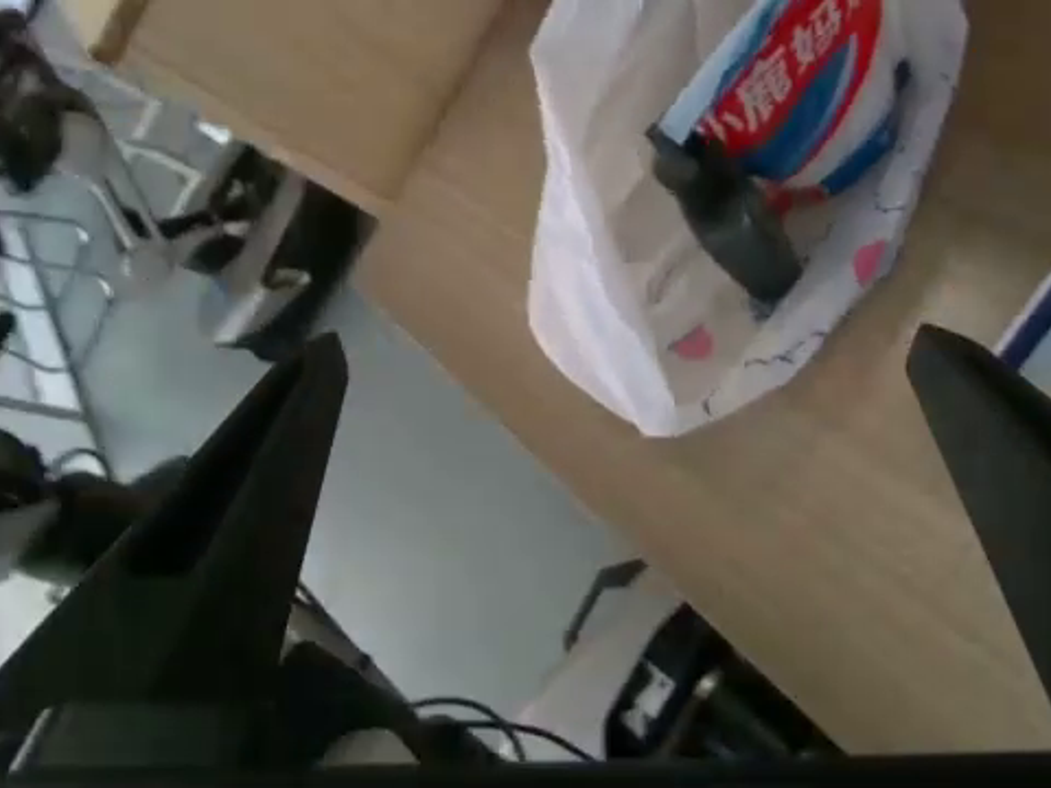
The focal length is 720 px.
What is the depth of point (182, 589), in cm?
7.3
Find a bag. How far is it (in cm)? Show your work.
Location: (601, 274)
Edge pixels: (539, 217), (907, 217)
Span in pixels = 907 − 539 = 368 px
Physical span ≈ 20.9 cm
Distance = focal length × physical span ÷ span in pixels = 720 × 20.9 ÷ 368 = 40.9 cm
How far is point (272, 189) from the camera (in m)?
1.86
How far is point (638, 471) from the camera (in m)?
0.48
